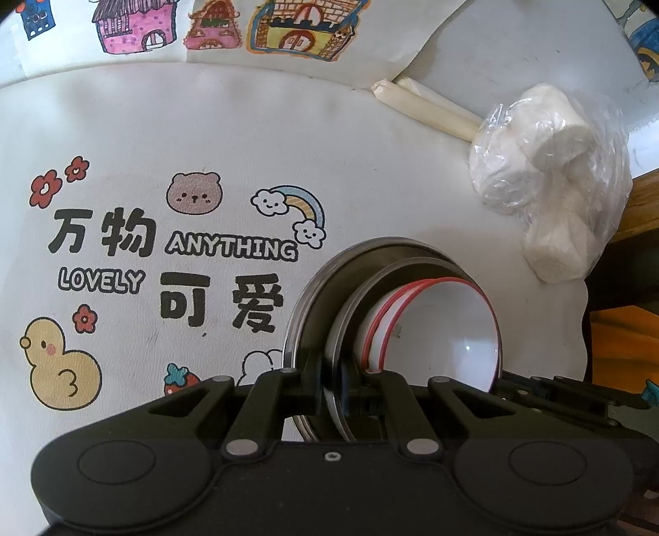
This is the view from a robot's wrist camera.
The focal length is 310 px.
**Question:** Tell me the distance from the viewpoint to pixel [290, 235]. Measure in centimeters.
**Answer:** 20.8 cm.

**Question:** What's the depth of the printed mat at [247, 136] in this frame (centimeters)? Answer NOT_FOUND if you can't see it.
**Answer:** 20.7 cm.

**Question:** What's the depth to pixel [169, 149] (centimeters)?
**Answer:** 18.3 cm.

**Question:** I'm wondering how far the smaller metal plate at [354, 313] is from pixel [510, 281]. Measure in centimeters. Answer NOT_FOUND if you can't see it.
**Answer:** 22.8 cm.

